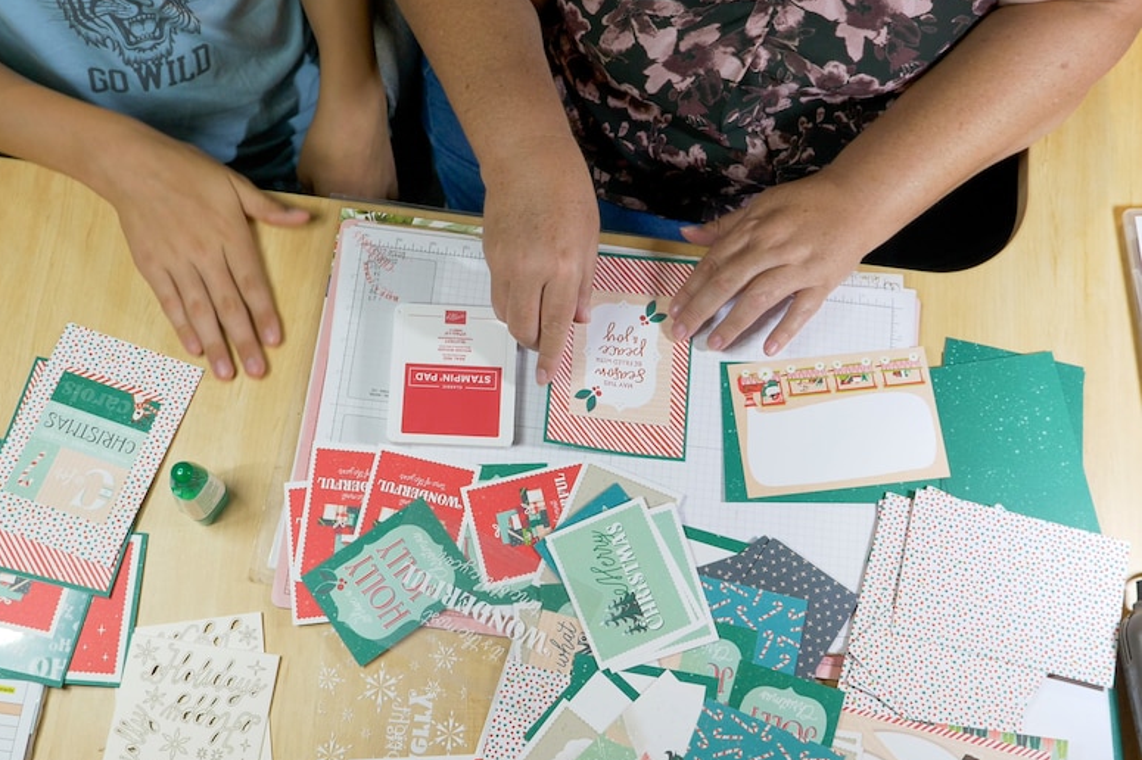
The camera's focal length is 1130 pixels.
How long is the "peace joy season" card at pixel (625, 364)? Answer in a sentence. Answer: The longest side of the "peace joy season" card at pixel (625, 364) is approximately 14.1 centimeters.
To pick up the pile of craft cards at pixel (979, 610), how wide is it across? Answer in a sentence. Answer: The real width of the pile of craft cards at pixel (979, 610) is roughly 18.6 centimeters.
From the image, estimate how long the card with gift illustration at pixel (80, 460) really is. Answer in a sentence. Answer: In real life, the card with gift illustration at pixel (80, 460) is about 18.0 centimeters long.
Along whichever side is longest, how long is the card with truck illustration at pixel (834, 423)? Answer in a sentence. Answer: The span of the card with truck illustration at pixel (834, 423) along its longest direction is 14.2 centimeters.
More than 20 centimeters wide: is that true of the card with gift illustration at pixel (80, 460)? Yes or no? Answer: No.
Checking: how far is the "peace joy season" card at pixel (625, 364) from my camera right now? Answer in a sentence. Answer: Seen from the camera, the "peace joy season" card at pixel (625, 364) lies at a depth of 81.2 centimeters.
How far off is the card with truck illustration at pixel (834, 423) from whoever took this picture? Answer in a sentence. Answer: Relative to the camera, the card with truck illustration at pixel (834, 423) sits at a depth of 80.0 centimeters.
